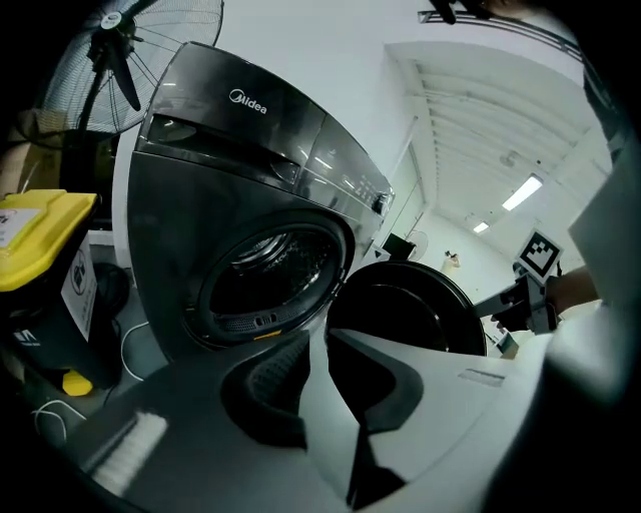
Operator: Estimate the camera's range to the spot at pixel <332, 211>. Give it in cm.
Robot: 28 centimetres
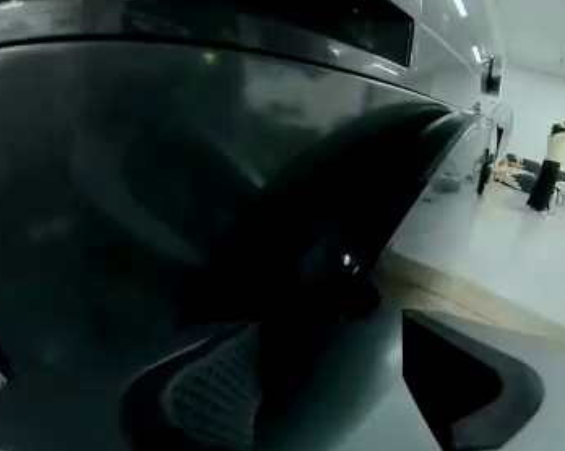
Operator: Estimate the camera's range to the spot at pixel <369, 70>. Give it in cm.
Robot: 9 centimetres
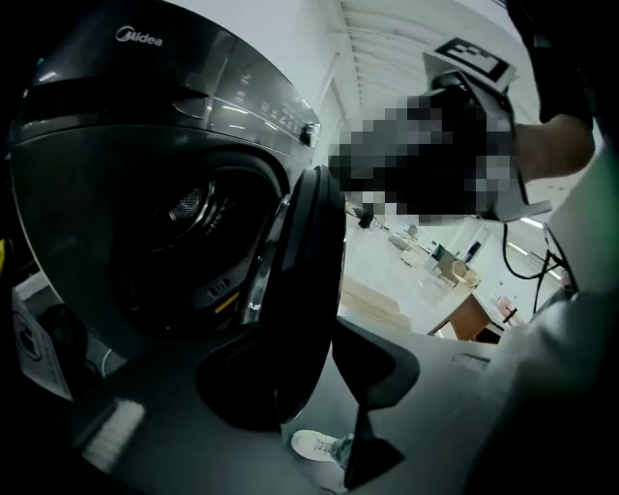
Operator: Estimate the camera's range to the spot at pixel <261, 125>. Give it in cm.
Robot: 18 centimetres
